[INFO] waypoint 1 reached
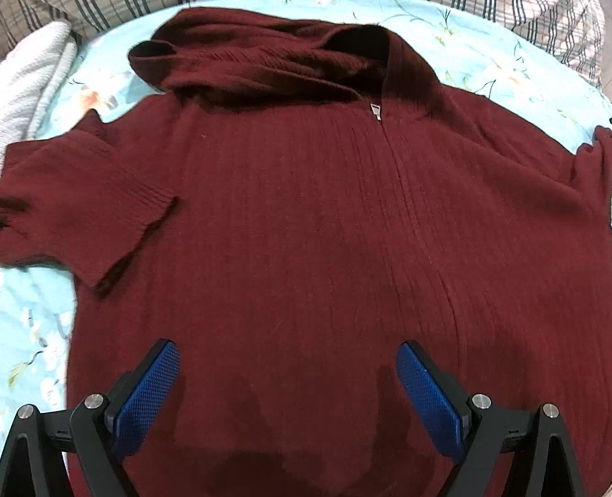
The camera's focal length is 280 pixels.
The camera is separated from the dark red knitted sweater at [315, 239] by 160 mm.
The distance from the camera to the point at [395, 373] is 124 mm.
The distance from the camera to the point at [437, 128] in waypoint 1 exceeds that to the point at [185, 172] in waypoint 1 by 48 mm.
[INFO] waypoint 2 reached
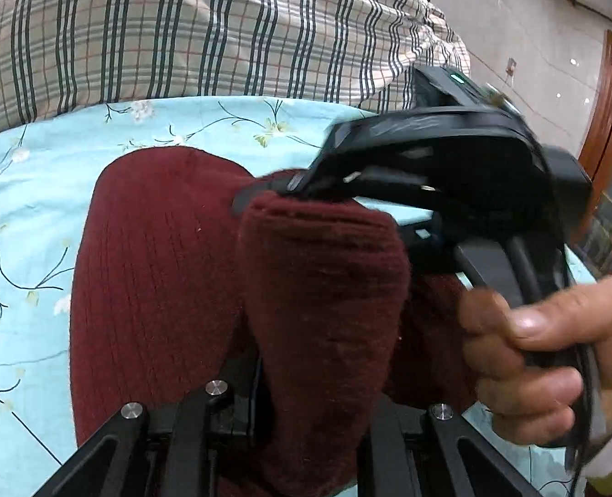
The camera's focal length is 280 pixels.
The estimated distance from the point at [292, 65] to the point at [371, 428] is 523 mm.
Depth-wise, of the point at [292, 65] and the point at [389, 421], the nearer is the point at [389, 421].
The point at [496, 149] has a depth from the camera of 77 mm.
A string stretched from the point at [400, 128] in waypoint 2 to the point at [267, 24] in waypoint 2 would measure 430 mm.
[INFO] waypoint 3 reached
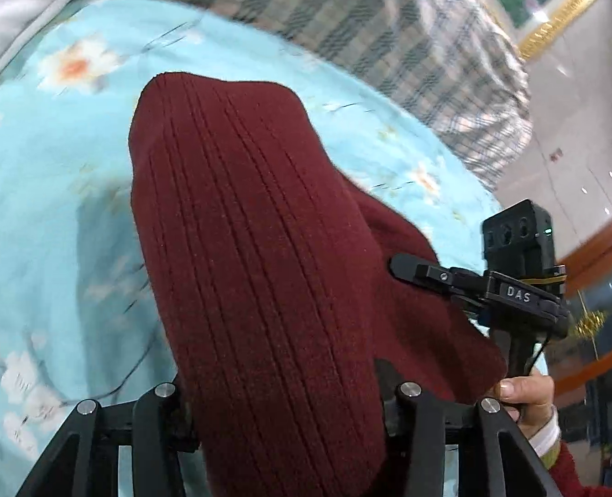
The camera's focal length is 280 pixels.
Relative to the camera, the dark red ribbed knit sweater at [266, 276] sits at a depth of 76 mm.
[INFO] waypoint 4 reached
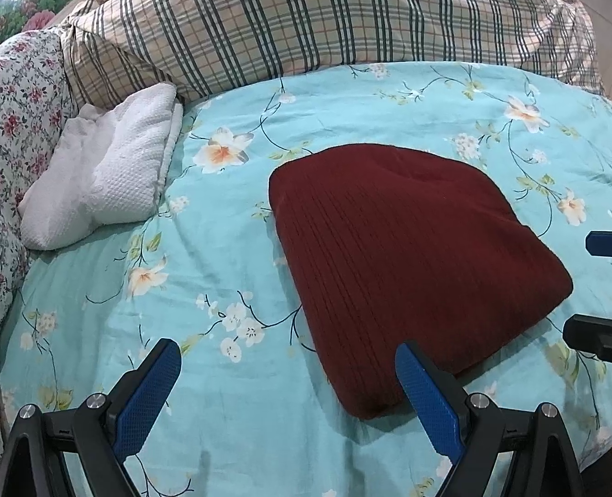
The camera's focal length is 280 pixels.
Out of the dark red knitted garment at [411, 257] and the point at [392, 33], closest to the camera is the dark red knitted garment at [411, 257].
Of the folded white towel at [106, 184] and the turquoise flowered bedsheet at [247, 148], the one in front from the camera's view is the folded white towel.
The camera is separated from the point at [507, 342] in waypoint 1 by 126 mm.
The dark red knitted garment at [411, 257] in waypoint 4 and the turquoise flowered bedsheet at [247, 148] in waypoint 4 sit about 336 mm from each other.
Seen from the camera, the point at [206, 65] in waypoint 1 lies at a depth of 202 mm.
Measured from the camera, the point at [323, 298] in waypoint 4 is 194 mm away.
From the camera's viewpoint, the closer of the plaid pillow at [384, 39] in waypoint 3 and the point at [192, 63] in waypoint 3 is the point at [192, 63] in waypoint 3.
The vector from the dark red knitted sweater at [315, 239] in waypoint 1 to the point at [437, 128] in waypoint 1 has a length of 176 mm.
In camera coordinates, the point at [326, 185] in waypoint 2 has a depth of 116 mm.
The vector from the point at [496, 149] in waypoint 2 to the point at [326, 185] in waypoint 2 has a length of 70 mm.
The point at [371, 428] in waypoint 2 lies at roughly 62 mm from the camera.
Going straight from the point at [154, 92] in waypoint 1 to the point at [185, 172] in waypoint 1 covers 156 mm.
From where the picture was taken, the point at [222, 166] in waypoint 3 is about 87 mm away.
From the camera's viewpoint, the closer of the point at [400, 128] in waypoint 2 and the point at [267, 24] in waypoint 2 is the point at [400, 128] in waypoint 2.
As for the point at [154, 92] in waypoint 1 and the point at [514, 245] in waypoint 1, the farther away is the point at [154, 92] in waypoint 1.
